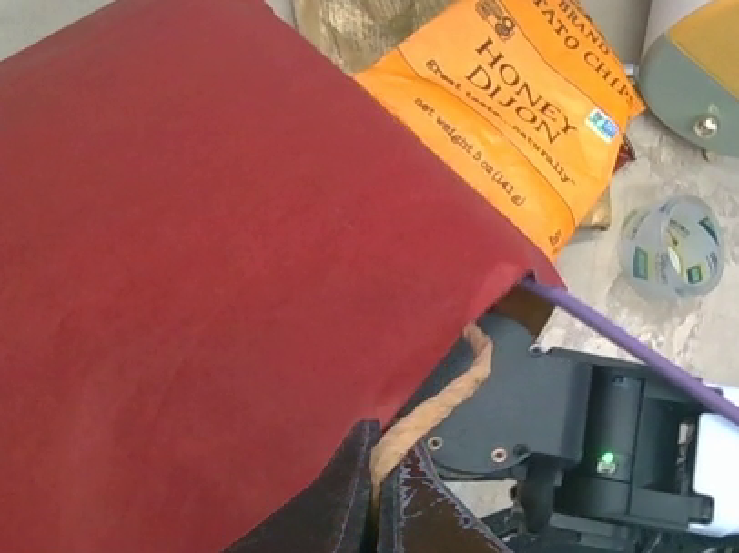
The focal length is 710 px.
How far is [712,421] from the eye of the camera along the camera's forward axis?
28.3 centimetres

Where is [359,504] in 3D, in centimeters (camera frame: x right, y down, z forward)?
(-0.1, 3.1, 9.5)

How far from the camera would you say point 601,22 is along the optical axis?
67.8cm

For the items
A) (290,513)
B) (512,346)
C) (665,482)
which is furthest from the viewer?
(665,482)

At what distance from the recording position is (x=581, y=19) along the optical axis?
544 mm

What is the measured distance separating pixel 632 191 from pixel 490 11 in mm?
255

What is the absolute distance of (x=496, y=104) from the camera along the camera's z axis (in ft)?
1.56

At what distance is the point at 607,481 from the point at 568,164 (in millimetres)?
259

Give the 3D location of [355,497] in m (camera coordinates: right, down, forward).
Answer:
(-0.002, 0.031, 0.097)

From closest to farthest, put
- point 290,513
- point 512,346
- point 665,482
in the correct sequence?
point 290,513
point 512,346
point 665,482

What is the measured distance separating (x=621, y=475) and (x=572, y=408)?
2.25 inches

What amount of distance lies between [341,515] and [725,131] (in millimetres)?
676

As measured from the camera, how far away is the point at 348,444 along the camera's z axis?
0.12m

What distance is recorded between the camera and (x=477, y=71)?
1.592 ft

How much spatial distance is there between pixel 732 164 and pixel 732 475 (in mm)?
578

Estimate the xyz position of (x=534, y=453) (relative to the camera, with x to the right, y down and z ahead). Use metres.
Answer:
(0.056, 0.060, 0.235)

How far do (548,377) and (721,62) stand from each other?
45.4 cm

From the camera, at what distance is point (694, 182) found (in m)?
0.71

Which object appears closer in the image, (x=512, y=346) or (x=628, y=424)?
(x=512, y=346)

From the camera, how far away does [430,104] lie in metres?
0.44

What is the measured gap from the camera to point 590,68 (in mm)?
526

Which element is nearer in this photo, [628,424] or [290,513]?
[290,513]

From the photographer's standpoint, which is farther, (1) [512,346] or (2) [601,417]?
(2) [601,417]
